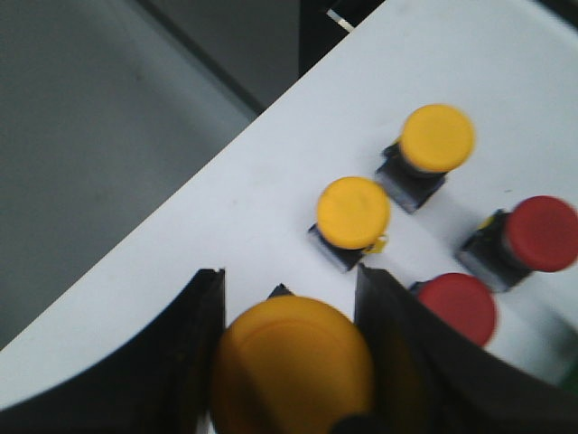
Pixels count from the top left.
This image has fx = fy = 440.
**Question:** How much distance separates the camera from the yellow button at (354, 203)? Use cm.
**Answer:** 22.4

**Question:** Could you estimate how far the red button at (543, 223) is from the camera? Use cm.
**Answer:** 21.6

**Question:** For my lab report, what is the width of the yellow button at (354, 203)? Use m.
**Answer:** 0.036

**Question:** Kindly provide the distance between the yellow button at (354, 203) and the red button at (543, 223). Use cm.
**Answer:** 9.1

